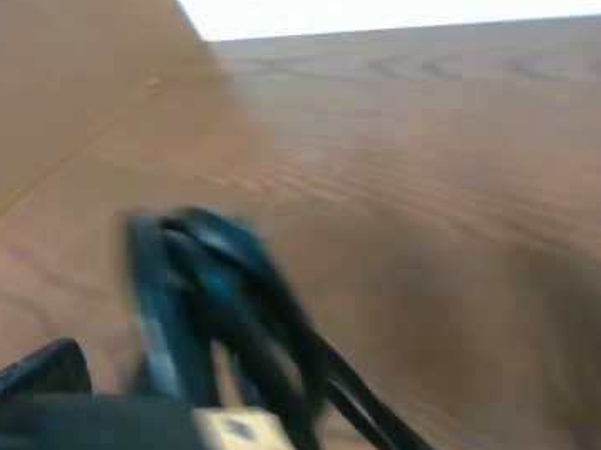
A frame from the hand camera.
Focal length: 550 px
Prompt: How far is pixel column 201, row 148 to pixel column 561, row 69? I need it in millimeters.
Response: 477 mm.

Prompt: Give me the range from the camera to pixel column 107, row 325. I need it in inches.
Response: 22.9 in.

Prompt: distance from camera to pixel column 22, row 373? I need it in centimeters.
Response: 9.8 cm.

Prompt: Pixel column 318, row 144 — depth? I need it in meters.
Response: 0.643 m.

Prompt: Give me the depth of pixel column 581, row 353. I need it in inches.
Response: 13.2 in.

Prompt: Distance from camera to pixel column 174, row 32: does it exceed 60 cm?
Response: Yes.

